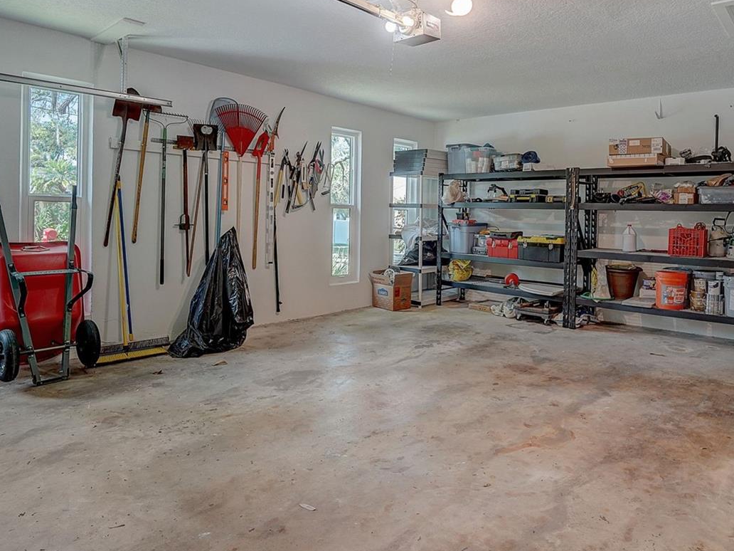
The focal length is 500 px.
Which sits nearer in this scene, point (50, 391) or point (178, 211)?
point (50, 391)

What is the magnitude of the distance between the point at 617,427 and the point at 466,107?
470 cm

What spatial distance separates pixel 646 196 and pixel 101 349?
5380mm

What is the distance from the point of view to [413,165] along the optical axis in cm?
664

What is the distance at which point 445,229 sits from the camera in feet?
22.9

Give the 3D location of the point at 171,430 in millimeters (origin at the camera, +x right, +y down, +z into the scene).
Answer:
(-1082, 867, 3165)

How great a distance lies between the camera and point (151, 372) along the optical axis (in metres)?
4.28

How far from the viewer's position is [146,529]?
7.36 ft

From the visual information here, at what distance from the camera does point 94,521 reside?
7.61 feet

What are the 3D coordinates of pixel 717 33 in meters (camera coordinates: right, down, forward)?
(2.64, -1.82, 3.32)

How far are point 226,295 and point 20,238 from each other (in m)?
1.59

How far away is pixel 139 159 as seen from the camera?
478cm

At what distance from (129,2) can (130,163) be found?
1537mm

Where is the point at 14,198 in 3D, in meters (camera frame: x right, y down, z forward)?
(-2.65, -0.62, 4.26)

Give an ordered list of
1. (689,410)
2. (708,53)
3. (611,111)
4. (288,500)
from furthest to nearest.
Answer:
(611,111), (708,53), (689,410), (288,500)

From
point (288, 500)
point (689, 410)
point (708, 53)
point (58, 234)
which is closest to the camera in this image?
point (288, 500)

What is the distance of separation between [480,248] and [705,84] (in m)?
3.23

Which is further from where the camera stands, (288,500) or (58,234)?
(58,234)

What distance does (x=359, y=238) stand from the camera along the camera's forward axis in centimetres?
664

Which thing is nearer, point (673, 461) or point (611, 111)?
point (673, 461)

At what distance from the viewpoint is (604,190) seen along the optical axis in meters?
5.75

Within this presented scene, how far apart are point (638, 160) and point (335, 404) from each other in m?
3.86

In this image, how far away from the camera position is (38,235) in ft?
14.7
